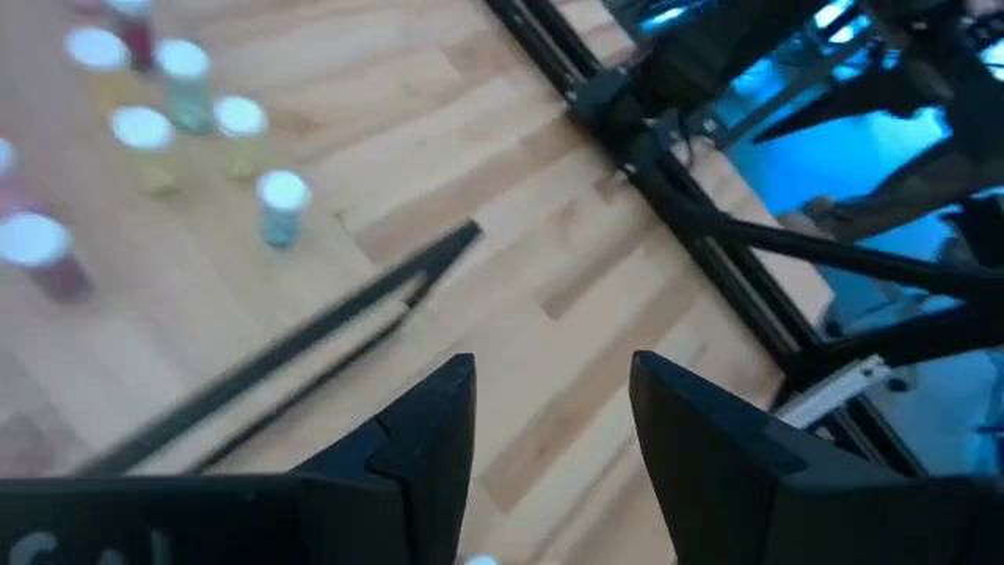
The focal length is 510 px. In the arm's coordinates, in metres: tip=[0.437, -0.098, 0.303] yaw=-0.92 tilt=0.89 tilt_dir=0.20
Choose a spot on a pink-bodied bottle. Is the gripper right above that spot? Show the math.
Pink-bodied bottle: at (36, 240)
Going straight down, the gripper lands at: (320, 473)
Offset right in the image: about -0.163 m
Offset up in the image: about 0.094 m
Image right, in the arm's axes = (cos(yaw), sin(yaw)) = (cos(-0.92), sin(-0.92)) = (0.606, -0.796)
Image up, in the arm's axes = (-sin(yaw), cos(yaw)) = (0.796, 0.606)
Move = offset right * image right + offset up * image up = -0.163 * (0.606, -0.796) + 0.094 * (0.796, 0.606) = (-0.024, 0.187) m
Target = tip + move = (0.437, -0.098) + (-0.024, 0.187) = (0.413, 0.089) m
Distance to move = sqrt((-0.024)^2 + 0.187^2) = 0.189 m
Lined up (within 0.02 m)? 0.189 >= 0.02, so no
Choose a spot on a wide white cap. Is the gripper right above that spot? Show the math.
Wide white cap: at (141, 126)
Going straight down, the gripper lands at: (320, 473)
Offset right in the image: about -0.139 m
Offset up in the image: about 0.172 m
Image right, in the arm's axes = (cos(yaw), sin(yaw)) = (cos(-0.92), sin(-0.92)) = (0.606, -0.796)
Image up, in the arm's axes = (-sin(yaw), cos(yaw)) = (0.796, 0.606)
Move = offset right * image right + offset up * image up = -0.139 * (0.606, -0.796) + 0.172 * (0.796, 0.606) = (0.053, 0.215) m
Target = tip + move = (0.437, -0.098) + (0.053, 0.215) = (0.490, 0.117) m
Distance to move = sqrt(0.053^2 + 0.215^2) = 0.221 m
Lined up (within 0.02 m)? 0.221 >= 0.02, so no
